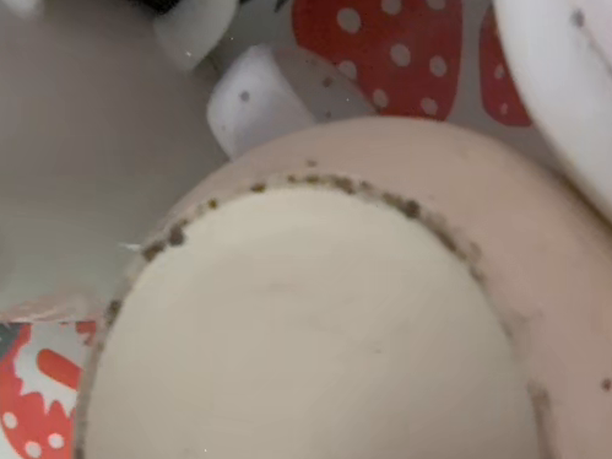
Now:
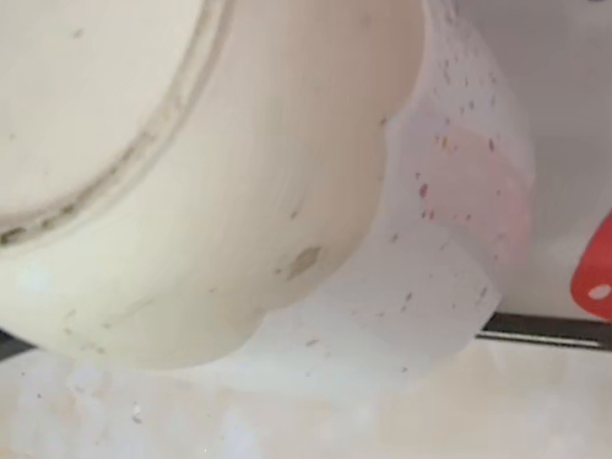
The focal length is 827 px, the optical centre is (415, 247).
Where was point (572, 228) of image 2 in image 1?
out of view
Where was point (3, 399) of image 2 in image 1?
out of view
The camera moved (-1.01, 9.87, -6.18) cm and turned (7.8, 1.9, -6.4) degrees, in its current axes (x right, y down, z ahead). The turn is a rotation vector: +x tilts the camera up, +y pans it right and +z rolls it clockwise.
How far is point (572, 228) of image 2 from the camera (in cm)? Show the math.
Match in image 1: out of view, so can't triangulate
Estimated depth: about 22.3 cm
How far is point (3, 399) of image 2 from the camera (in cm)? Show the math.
Match in image 1: out of view, so can't triangulate
Estimated depth: about 28.6 cm
